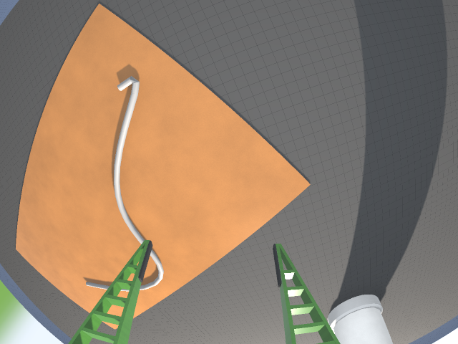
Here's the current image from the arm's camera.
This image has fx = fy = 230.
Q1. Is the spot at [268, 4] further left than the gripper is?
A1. Nope.

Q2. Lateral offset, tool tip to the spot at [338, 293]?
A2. 6.4 inches to the right.

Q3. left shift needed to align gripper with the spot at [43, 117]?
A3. Yep.

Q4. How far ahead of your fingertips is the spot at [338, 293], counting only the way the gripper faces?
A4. Around 2.0 inches.

